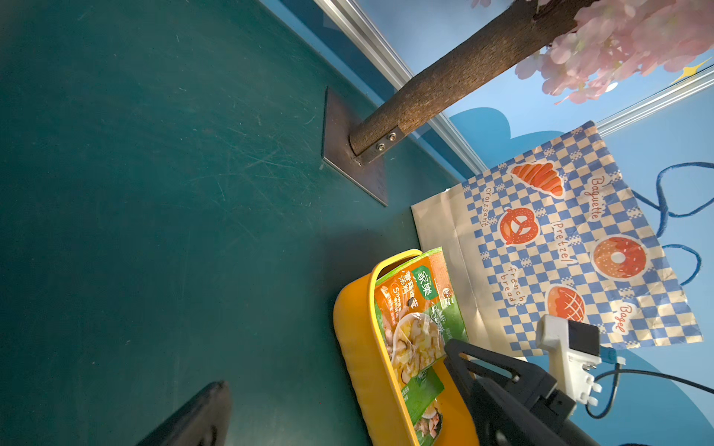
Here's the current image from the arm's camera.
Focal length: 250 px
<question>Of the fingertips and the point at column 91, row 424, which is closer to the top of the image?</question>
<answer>The fingertips are closer to the top edge than the point at column 91, row 424.</answer>
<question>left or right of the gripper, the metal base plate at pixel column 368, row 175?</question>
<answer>The metal base plate at pixel column 368, row 175 is positioned to the gripper's right.</answer>
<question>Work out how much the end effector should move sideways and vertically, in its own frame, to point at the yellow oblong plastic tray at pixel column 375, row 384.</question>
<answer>Aligning the claw with the yellow oblong plastic tray at pixel column 375, row 384 in the gripper frame takes 1.9 centimeters right and 10.7 centimeters down.</answer>
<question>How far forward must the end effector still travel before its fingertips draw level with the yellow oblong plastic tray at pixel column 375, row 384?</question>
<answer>The along-axis distance from the fingertips to the yellow oblong plastic tray at pixel column 375, row 384 works out to 7.2 centimeters.</answer>
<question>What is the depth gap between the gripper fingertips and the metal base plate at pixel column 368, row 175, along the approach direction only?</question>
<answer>Projected onto the approach axis, the distance from the fingertips to the metal base plate at pixel column 368, row 175 comes to 31.5 centimeters.</answer>
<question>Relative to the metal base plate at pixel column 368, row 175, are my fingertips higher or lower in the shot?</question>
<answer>The fingertips are lower in the shot.</answer>
